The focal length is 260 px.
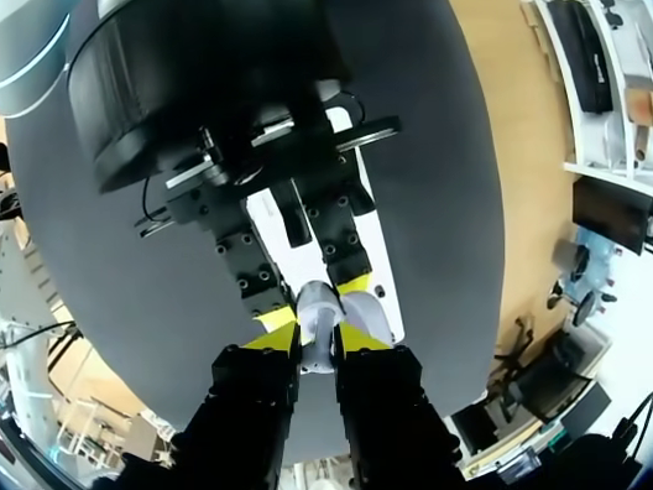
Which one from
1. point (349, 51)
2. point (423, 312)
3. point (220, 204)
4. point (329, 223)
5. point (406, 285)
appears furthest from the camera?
point (423, 312)

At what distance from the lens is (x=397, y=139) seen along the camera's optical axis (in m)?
0.243

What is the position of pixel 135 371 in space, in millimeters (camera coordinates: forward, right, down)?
(313, -318, 218)

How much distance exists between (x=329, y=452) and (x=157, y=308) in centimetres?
51.0

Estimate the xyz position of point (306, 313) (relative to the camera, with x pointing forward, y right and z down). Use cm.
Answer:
(12.4, -1.0, 3.3)

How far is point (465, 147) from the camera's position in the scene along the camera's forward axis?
0.842 ft

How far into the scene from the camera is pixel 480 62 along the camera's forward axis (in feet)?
2.899

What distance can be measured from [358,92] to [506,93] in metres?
1.327

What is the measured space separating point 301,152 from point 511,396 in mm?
2043

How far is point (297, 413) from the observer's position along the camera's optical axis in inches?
15.21

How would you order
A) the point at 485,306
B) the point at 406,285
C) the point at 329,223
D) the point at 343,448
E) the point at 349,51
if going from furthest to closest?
1. the point at 343,448
2. the point at 485,306
3. the point at 406,285
4. the point at 349,51
5. the point at 329,223

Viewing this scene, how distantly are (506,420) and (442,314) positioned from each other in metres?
1.820

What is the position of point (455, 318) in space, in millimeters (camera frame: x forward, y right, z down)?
(351, 194, 113)

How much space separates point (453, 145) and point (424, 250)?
0.127 m

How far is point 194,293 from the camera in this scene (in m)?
0.273

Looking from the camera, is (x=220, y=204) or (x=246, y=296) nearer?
(x=220, y=204)

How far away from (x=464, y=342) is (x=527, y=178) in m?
1.311

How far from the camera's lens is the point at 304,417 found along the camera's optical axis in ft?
1.294

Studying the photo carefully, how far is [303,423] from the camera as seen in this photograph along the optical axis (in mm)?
404

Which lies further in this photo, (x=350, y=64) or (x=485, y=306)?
(x=485, y=306)

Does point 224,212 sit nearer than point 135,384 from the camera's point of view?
Yes

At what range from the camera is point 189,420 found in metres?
0.373

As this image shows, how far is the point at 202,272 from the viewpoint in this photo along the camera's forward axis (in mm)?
264
